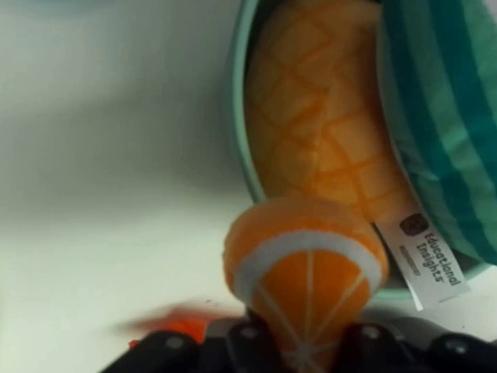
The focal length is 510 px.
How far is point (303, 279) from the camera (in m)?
0.136
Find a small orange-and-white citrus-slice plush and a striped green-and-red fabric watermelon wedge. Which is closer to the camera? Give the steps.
Small orange-and-white citrus-slice plush: at (306, 267), depth ≈ 13.7 cm
Striped green-and-red fabric watermelon wedge: at (485, 140), depth ≈ 16.3 cm
Comparison: 13.7 < 16.3
Answer: small orange-and-white citrus-slice plush
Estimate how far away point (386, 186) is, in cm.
19.2
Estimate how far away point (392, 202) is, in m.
0.195
